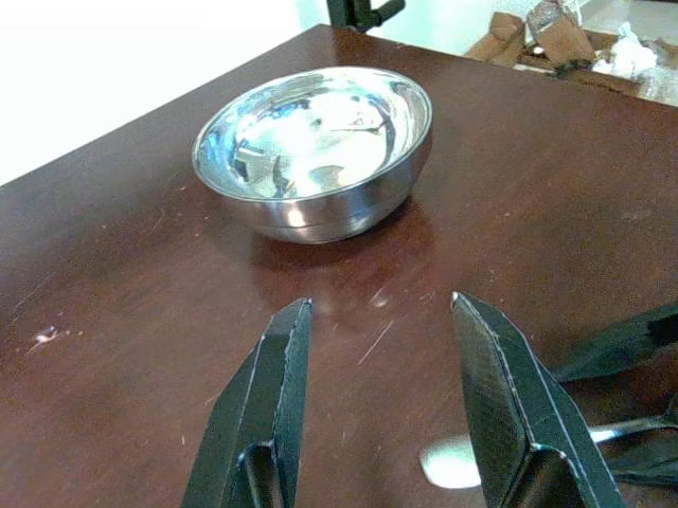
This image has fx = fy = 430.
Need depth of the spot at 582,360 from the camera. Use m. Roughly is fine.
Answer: 0.21
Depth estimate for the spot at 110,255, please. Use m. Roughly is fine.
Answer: 0.33
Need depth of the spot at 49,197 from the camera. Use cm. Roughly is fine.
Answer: 42
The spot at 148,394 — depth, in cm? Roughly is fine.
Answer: 24
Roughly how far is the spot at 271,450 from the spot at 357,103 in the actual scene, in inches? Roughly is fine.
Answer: 12
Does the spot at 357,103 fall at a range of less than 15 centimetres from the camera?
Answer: no
